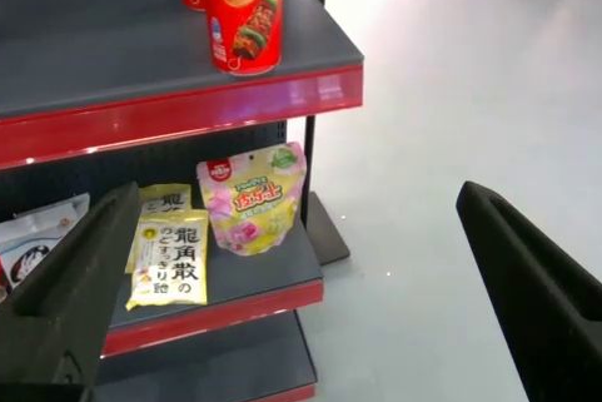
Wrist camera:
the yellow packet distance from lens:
0.73 metres.
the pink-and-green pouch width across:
0.16 metres.
